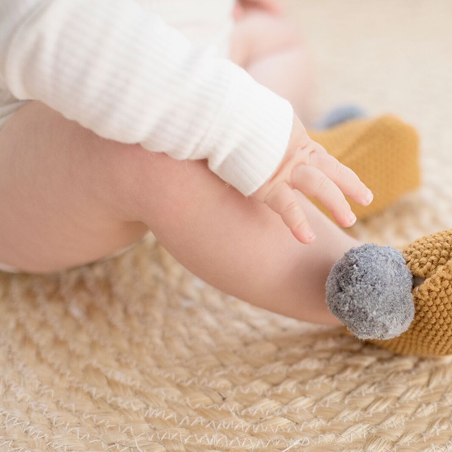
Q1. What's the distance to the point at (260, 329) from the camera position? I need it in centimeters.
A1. 51.1cm

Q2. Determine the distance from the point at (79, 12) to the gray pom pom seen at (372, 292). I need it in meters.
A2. 0.189m

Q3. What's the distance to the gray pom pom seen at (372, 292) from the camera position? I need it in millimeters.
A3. 402mm

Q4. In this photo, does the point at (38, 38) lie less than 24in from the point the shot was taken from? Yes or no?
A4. yes

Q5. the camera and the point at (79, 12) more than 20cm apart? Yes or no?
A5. yes

